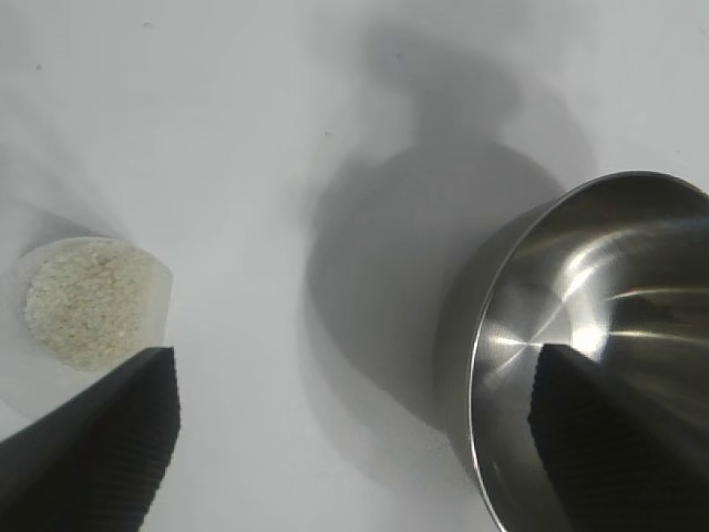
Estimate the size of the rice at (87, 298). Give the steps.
Actual size ≈ 6.3 cm
Opposite edges: (79, 369), (94, 240)
Apparent size = √((94 - 79)² + (369 - 240)²) = 130 px
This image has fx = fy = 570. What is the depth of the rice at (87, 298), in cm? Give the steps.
Depth = focal length × actual size / apparent size = 570 × 6.3 / 130 = 27.6 cm
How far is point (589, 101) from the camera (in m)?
0.398
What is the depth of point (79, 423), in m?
0.087
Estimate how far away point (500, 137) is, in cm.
37.0
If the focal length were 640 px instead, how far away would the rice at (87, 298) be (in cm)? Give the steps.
Depth = focal length × actual size / apparent size = 640 × 6.3 / 130 = 31.0 cm
